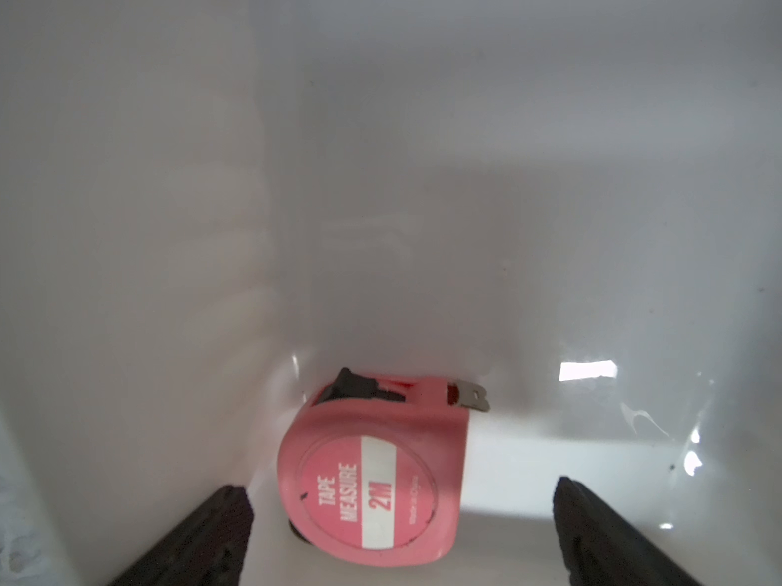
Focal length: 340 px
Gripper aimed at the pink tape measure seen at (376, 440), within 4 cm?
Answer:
Yes
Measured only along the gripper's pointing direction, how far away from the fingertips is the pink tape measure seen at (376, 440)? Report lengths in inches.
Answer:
About 0.3 in.
